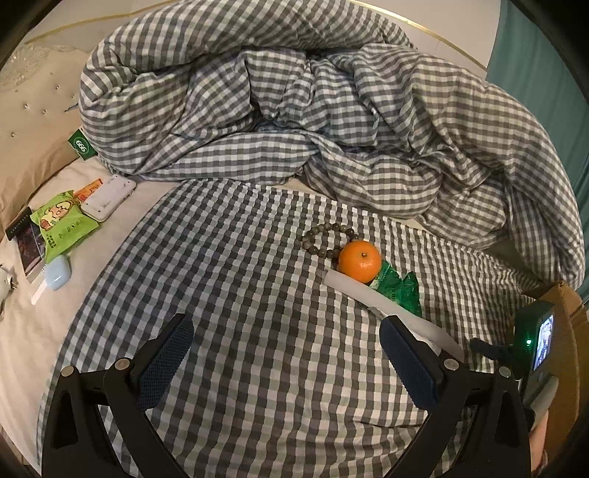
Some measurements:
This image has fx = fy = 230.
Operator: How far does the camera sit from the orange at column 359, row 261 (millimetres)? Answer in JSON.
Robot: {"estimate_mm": 265}
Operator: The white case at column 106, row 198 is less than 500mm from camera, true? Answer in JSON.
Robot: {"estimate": true}
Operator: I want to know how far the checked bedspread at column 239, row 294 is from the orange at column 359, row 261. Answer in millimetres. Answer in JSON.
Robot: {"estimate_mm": 147}
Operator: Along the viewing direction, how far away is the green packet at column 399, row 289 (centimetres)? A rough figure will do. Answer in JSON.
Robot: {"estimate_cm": 25}
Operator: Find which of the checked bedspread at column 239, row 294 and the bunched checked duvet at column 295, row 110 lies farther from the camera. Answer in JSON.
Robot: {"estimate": "bunched checked duvet"}
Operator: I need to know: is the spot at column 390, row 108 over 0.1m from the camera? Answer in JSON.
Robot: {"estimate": true}
